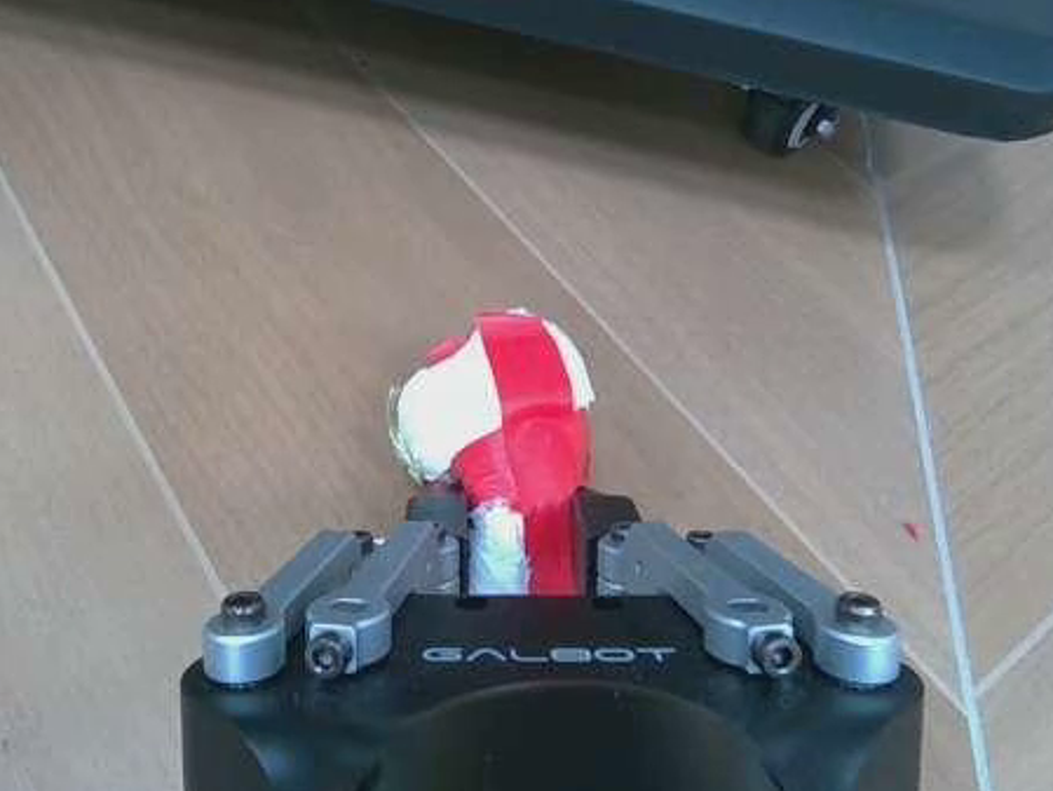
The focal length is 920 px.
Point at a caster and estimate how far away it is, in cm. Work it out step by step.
Location: (777, 123)
Edges: (744, 119), (834, 136)
Span in pixels = √((834 − 744)² + (136 − 119)²) = 92 px
Physical span ≈ 3.5 cm
Distance = focal length × physical span / span in pixels = 920 × 3.5 / 92 = 35.0 cm
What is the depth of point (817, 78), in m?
0.283
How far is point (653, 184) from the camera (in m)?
0.348
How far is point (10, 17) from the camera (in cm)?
36.9
